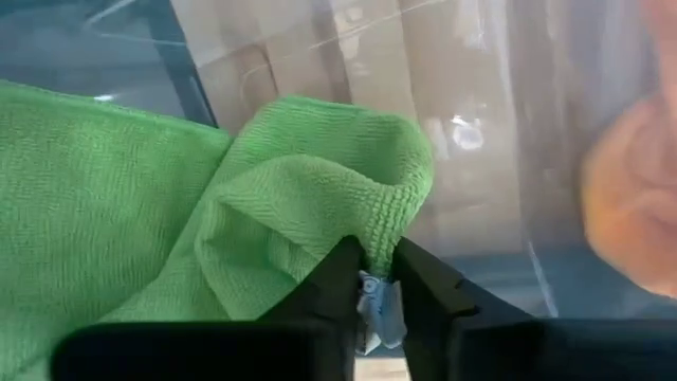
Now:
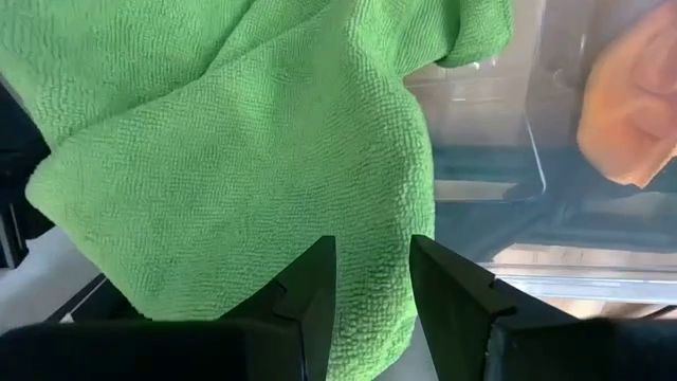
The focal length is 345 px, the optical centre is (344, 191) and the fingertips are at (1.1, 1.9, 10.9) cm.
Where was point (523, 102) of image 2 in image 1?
[518, 214]
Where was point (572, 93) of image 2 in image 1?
[569, 193]
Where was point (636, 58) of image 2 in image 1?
[627, 154]
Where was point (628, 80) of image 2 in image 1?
[626, 178]
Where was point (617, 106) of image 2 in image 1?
[620, 204]
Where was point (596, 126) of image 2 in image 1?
[604, 226]
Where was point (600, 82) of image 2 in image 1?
[595, 182]
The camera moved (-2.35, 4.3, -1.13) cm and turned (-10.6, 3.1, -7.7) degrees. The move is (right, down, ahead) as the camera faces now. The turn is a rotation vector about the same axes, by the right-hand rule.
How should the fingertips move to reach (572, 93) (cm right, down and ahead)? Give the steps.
Match in image 1: (569, 193)
Lens distortion: small
Corrected for the turn = (569, 193) rotated by (10.6, -3.1, 7.7) degrees = (547, 158)
Disparity in y = 158 - 93 = 65 px
Pixels from centre = 158 - 191 = -33 px
Depth = (focal length * move down - pixels from centre * move ahead) / disparity = (345 * 4.3 - (-33) * (-1.13)) / 65 = (1483.5 - 37.29) / 65 = 1446.21 / 65 = 22.2 cm
Right of the camera ~ 14.9 cm
Down from the camera ~ -6.4 cm
Offset = (right, down, depth) - fingertips = (14.9, -6.4, 22.2) - (1.1, 1.9, 10.9) = (13.8, -8.3, 11.3) cm
Between the fingers? no
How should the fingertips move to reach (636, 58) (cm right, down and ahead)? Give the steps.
Match in image 1: (627, 154)
Lens distortion: small
Corrected for the turn = (627, 154) rotated by (10.6, -3.1, 7.7) degrees = (611, 128)
Disparity in y = 128 - 58 = 70 px
Pixels from centre = 128 - 191 = -63 px
Depth = (focal length * move down - pixels from centre * move ahead) / disparity = (345 * 4.3 - (-63) * (-1.13)) / 70 = (1483.5 - 71.19) / 70 = 1412.31 / 70 = 20.2 cm
Right of the camera ~ 17.3 cm
Down from the camera ~ -7.8 cm
Offset = (right, down, depth) - fingertips = (17.3, -7.8, 20.2) - (1.1, 1.9, 10.9) = (16.2, -9.7, 9.3) cm
Between the fingers? no
